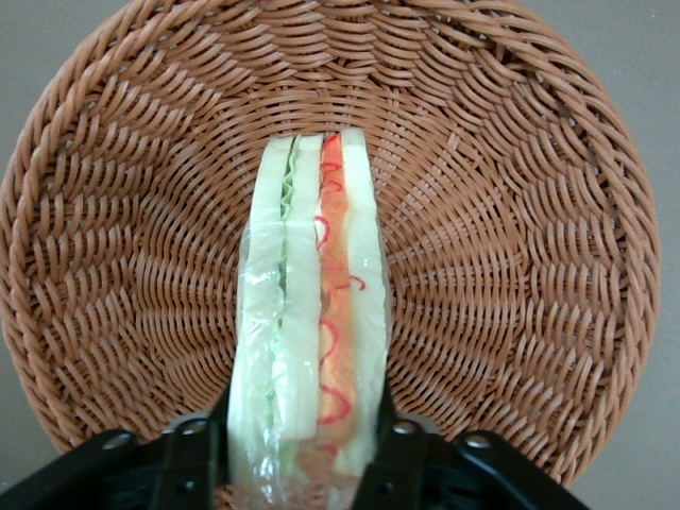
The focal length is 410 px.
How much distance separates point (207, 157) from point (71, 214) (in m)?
0.069

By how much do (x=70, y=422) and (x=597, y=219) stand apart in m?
0.264

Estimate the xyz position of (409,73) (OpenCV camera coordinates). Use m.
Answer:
(0.031, -0.088, 0.193)

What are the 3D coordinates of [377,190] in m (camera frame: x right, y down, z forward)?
(0.018, -0.036, 0.212)

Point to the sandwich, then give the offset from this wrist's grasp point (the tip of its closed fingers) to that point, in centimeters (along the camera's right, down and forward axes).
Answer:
[307, 339], offset (0.1, -2.7, -3.2)

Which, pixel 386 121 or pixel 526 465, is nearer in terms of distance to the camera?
pixel 526 465

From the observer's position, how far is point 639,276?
0.173 m

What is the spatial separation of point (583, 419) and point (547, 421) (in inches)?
0.66

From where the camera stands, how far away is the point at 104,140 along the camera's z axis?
18.6 centimetres

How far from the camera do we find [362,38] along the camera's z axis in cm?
18.0

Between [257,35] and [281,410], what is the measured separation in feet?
0.506

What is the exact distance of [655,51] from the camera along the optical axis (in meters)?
0.206

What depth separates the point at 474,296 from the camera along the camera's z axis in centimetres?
22.1

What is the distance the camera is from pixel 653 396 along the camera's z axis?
24.3cm

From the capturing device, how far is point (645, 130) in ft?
0.700

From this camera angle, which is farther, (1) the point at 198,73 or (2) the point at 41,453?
(2) the point at 41,453

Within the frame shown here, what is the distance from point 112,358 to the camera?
22.1 centimetres

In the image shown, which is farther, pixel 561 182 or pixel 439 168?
pixel 439 168
